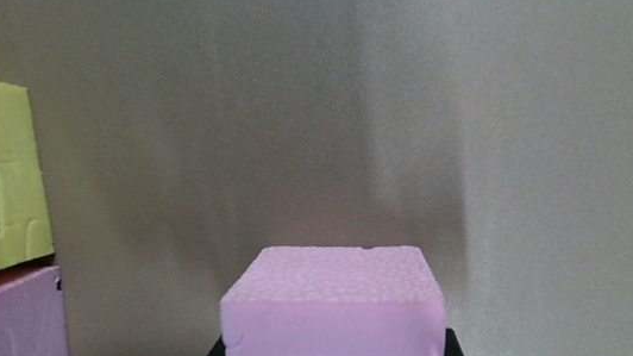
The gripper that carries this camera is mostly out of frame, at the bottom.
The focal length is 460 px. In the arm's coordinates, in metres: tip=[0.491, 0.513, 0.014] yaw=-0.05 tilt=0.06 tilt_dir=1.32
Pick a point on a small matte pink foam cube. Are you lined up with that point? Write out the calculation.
Small matte pink foam cube: pixel (333, 348)
Where the gripper would land: (339, 345)
Offset right in the picture ≈ 0.001 m
Offset up in the picture ≈ 0.019 m
Picture right, in the arm's axes = (cos(yaw), sin(yaw)) = (cos(-0.05), sin(-0.05)) = (0.999, -0.050)
Picture up, in the arm's axes = (-sin(yaw), cos(yaw)) = (0.050, 0.999)
Move = offset right × picture right + offset up × picture up = 0.001 × (0.999, -0.050) + 0.019 × (0.050, 0.999) = (0.002, 0.019) m
Goal = tip + move = (0.491, 0.513) + (0.002, 0.019) = (0.493, 0.532) m
Distance to move = √(0.002² + 0.019²) = 0.019 m
Lined up (within 0.02 m)? 0.019 < 0.02, so yes
